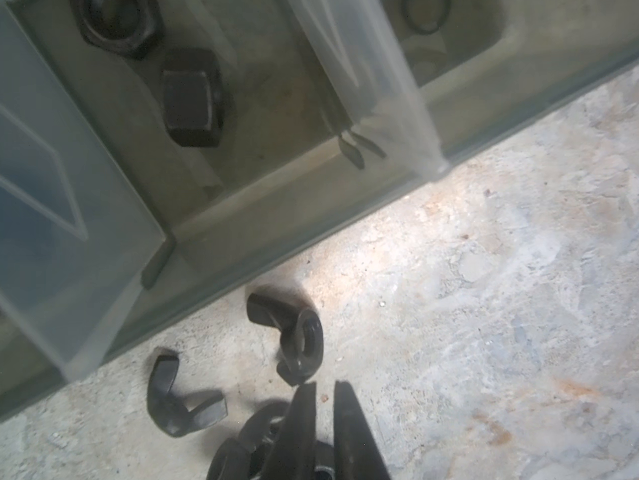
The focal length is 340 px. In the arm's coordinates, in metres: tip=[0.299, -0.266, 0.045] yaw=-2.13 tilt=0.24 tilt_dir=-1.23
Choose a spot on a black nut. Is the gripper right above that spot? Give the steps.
Black nut: pixel (115, 8)
Going straight down, the gripper lands at: (308, 324)
Error right in the picture ≈ -0.049 m
Error up in the picture ≈ 0.095 m
Picture right, in the arm's axes = (cos(yaw), sin(yaw)) = (cos(-2.13), sin(-2.13)) = (-0.531, -0.848)
Picture up, in the arm's axes = (-sin(yaw), cos(yaw)) = (0.848, -0.531)
Move = error right * picture right + error up * picture up = -0.049 * (-0.531, -0.848) + 0.095 * (0.848, -0.531) = (0.107, -0.009) m
Goal = tip + move = (0.299, -0.266) + (0.107, -0.009) = (0.406, -0.275) m
Length of the move = sqrt(0.107^2 + (-0.009)^2) = 0.107 m
Lined up (within 0.02 m)? 0.107 >= 0.02, so no
